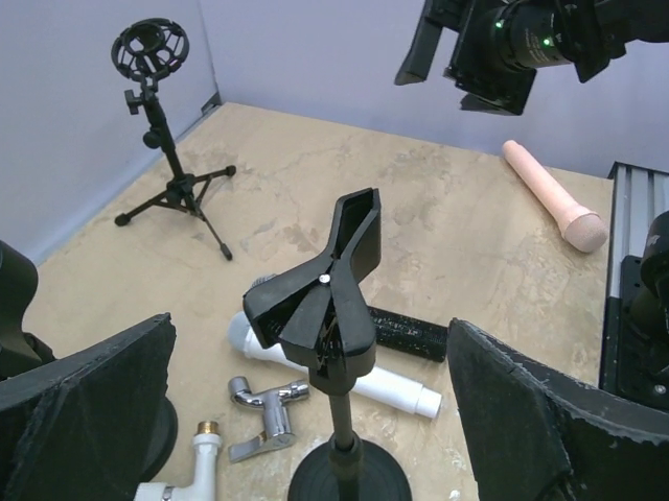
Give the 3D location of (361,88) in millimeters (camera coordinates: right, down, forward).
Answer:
(46, -282, 781)

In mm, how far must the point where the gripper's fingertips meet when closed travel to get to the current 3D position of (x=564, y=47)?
317

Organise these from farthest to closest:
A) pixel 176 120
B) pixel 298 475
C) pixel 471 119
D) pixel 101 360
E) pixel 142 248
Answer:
pixel 176 120, pixel 471 119, pixel 142 248, pixel 298 475, pixel 101 360

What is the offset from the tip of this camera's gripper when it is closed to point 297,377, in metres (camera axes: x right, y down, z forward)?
(-0.032, 0.110, 0.331)

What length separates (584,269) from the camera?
1.839 feet

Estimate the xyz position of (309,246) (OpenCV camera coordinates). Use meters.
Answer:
(-0.033, -0.005, 0.612)

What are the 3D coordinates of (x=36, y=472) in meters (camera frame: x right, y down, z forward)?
(-0.052, 0.039, 0.077)

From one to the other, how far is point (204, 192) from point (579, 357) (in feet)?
1.79

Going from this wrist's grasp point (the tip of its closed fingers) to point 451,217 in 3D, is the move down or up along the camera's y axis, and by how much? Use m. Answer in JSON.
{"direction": "up", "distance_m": 0.072}

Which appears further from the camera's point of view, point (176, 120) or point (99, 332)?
point (176, 120)

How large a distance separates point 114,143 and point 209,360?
1.384 ft

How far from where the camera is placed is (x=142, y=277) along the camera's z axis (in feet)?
1.94

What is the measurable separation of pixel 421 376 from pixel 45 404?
1.421 feet

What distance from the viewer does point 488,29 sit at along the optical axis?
1.271ft

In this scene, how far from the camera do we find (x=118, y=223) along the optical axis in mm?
660

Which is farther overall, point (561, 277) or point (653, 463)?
point (561, 277)

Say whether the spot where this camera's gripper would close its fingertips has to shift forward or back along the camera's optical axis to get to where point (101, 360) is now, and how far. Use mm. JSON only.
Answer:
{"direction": "back", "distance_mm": 48}

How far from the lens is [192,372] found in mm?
492

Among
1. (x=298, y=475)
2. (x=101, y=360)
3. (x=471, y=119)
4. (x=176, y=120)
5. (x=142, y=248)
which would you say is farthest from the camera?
(x=176, y=120)

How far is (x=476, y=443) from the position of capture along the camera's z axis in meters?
0.12

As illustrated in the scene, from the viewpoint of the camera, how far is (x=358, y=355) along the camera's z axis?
0.15 m

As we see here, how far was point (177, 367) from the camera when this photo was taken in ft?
1.63

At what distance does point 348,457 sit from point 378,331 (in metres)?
0.20

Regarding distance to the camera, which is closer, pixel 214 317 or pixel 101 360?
pixel 101 360

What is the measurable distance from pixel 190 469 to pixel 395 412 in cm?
20.4

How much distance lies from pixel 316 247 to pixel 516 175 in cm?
33.7

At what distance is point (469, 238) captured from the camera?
60.7 centimetres
